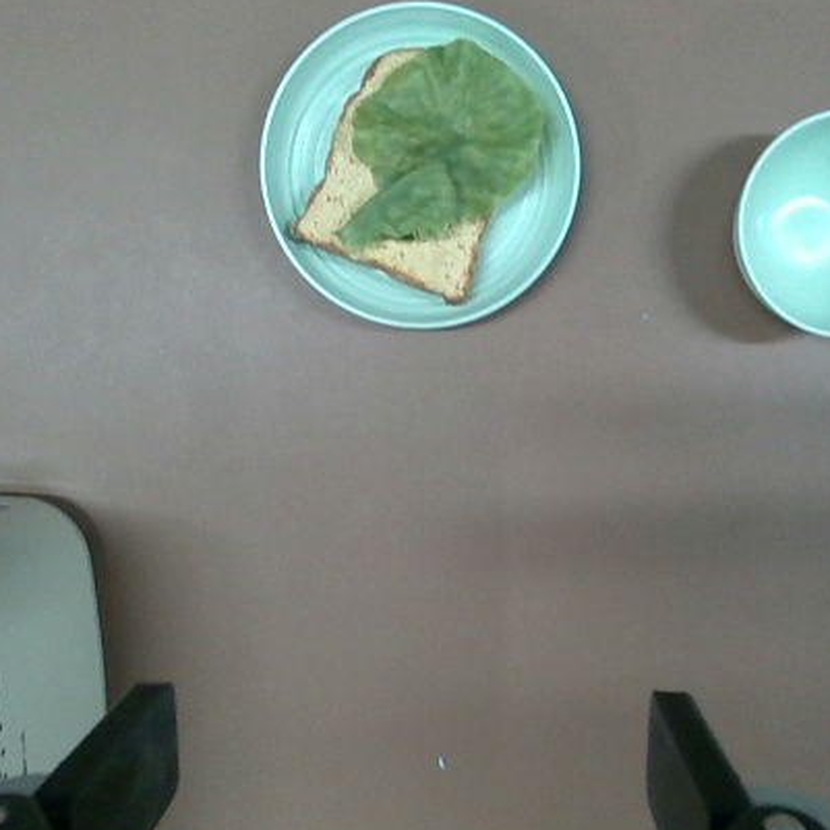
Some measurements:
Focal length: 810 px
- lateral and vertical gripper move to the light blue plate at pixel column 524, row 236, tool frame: right 1.9 inches, then up 6.1 inches
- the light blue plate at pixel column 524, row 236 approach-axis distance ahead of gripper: 14.4 inches
